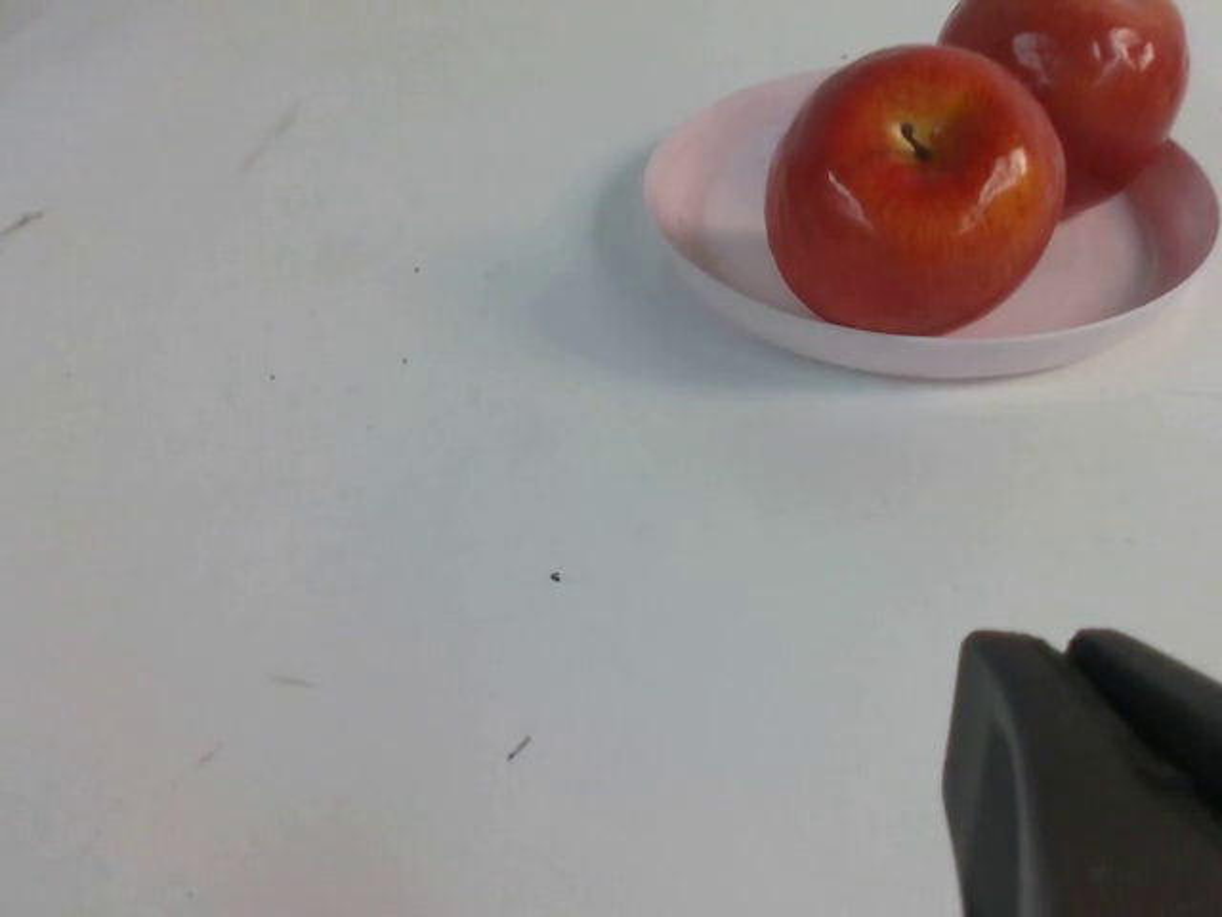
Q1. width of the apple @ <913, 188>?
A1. 8 centimetres

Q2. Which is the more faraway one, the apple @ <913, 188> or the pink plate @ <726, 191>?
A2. the pink plate

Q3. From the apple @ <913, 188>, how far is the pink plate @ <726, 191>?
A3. 13 centimetres

